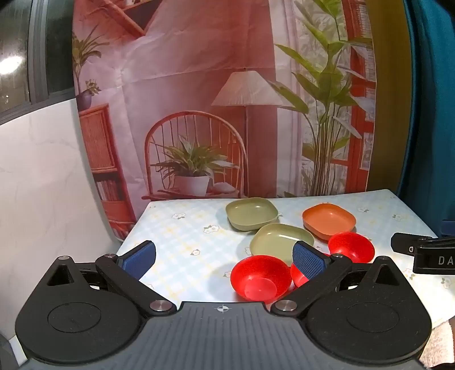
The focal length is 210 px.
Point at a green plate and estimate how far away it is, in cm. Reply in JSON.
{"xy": [248, 213], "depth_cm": 65.2}
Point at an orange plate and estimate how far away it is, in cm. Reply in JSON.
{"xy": [326, 220], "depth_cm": 57.1}
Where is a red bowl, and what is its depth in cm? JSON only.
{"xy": [259, 278], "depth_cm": 42.0}
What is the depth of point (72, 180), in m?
0.909
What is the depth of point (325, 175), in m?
0.746
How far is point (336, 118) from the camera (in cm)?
64.5
